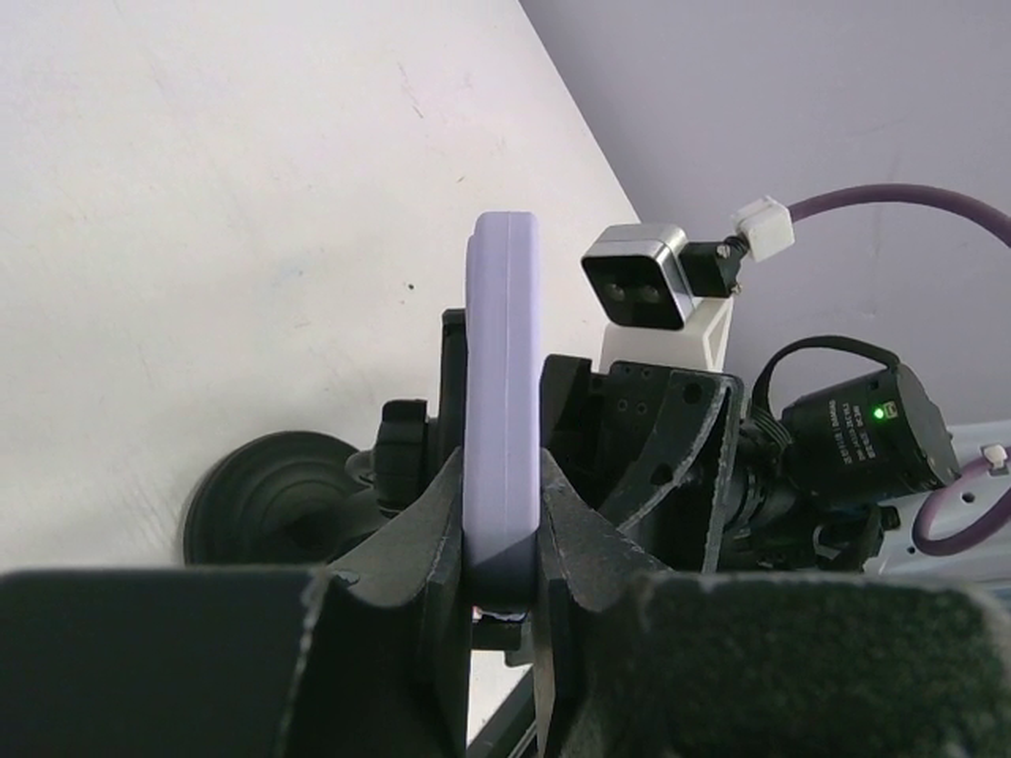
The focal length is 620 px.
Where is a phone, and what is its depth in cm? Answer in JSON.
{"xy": [506, 379], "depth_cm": 10.7}
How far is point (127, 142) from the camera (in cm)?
34.4
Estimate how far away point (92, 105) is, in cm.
33.8
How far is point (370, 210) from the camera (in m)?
0.454
